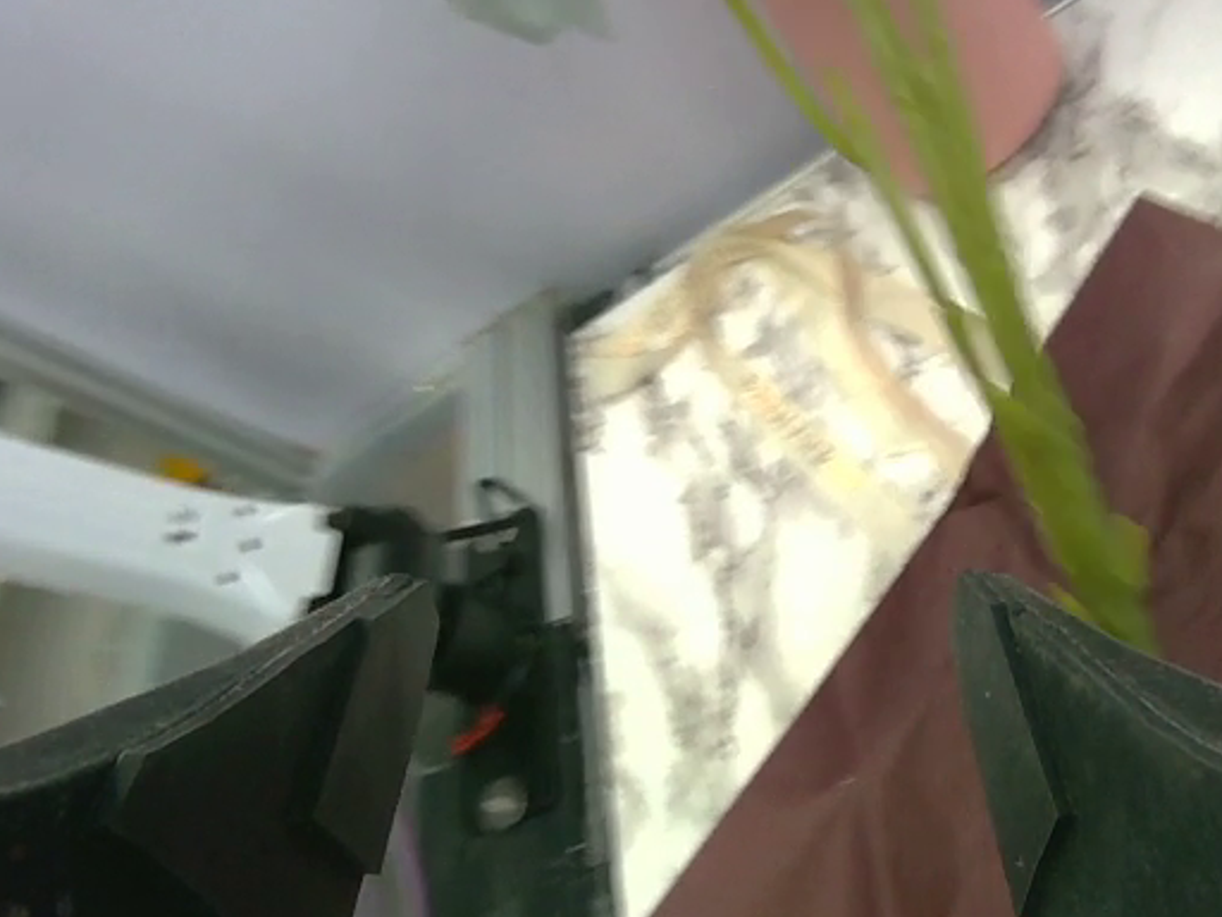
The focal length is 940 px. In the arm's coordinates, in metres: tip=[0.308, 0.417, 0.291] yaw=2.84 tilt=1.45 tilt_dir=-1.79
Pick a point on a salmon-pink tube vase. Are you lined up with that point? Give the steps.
Salmon-pink tube vase: pixel (991, 8)
Going straight down, the gripper lands at: (1131, 846)
Gap right in the image: about 0.040 m (as if seen from straight overhead; perspective puts the point's pixel left of the landing spot)
Gap up in the image: about 0.360 m
Image right, in the arm's axes = (cos(yaw), sin(yaw)) = (cos(2.84), sin(2.84)) = (-0.955, 0.297)
Image up, in the arm's axes = (-sin(yaw), cos(yaw)) = (-0.297, -0.955)
Move = gap right * image right + gap up * image up = 0.040 * (-0.955, 0.297) + 0.360 * (-0.297, -0.955) = (-0.145, -0.332) m
New position = tip + move = (0.308, 0.417) + (-0.145, -0.332) = (0.163, 0.085) m
Length of the move = sqrt((-0.145)^2 + (-0.332)^2) = 0.362 m
Lined up (within 0.02 m)? 0.362 >= 0.02, so no
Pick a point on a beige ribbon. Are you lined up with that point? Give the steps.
Beige ribbon: pixel (822, 278)
Going straight down, the gripper lands at: (1131, 846)
Gap right in the image: about -0.101 m
Gap up in the image: about 0.325 m
Image right, in the arm's axes = (cos(yaw), sin(yaw)) = (cos(2.84), sin(2.84)) = (-0.955, 0.297)
Image up, in the arm's axes = (-sin(yaw), cos(yaw)) = (-0.297, -0.955)
Move = gap right * image right + gap up * image up = -0.101 * (-0.955, 0.297) + 0.325 * (-0.297, -0.955) = (0.000, -0.340) m
New position = tip + move = (0.308, 0.417) + (0.000, -0.340) = (0.308, 0.077) m
Length of the move = sqrt(0.000^2 + (-0.340)^2) = 0.340 m
Lined up (within 0.02 m)? 0.340 >= 0.02, so no
